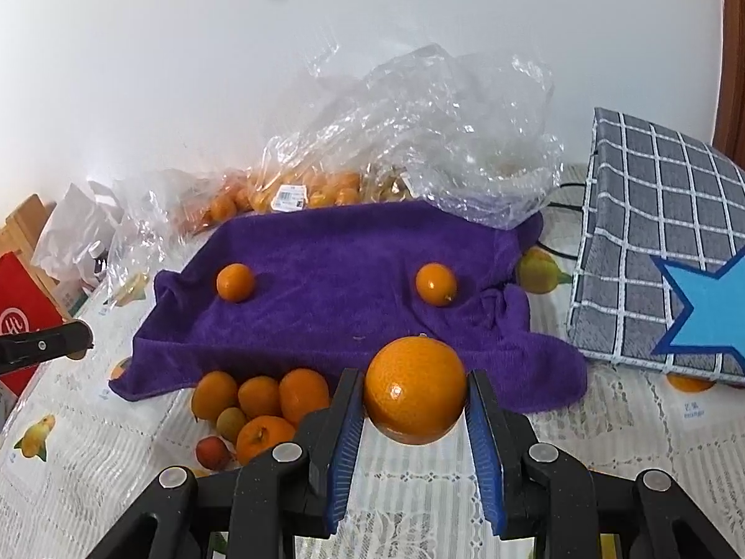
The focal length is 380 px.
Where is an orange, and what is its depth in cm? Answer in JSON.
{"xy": [415, 390], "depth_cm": 10.0}
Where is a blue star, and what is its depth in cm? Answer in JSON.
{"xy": [735, 311], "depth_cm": 22.4}
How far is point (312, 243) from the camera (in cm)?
41.6
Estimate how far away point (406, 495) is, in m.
0.197
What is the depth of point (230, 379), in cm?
25.4
